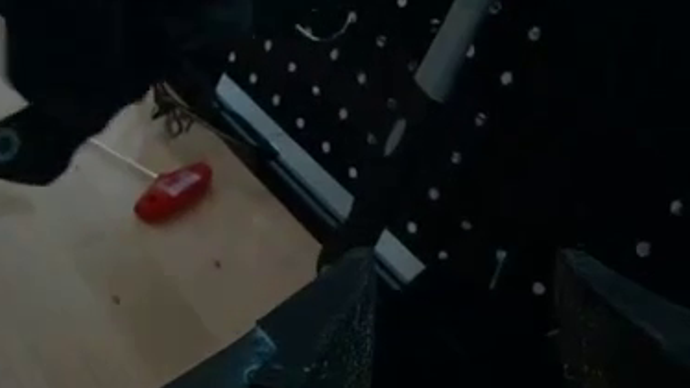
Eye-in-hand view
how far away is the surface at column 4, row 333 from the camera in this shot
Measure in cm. 31.3 centimetres
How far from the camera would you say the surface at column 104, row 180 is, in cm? 42.8 centimetres
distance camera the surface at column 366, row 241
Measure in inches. 14.6 inches
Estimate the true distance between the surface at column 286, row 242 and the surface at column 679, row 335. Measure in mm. 397 millimetres
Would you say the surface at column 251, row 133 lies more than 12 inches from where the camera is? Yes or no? yes
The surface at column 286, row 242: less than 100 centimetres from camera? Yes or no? yes
